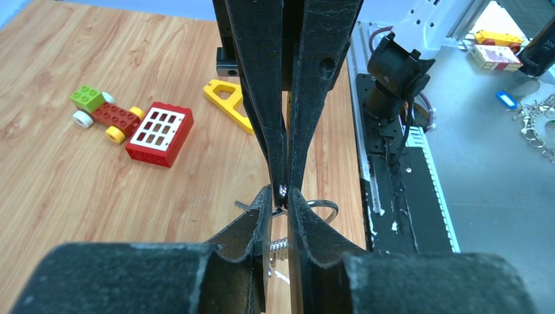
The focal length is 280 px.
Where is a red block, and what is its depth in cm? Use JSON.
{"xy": [153, 146], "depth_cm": 40.7}
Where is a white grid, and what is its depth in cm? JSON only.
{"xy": [156, 122], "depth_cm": 43.1}
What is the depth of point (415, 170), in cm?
47.0
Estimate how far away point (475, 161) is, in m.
0.50
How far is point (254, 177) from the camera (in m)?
0.43
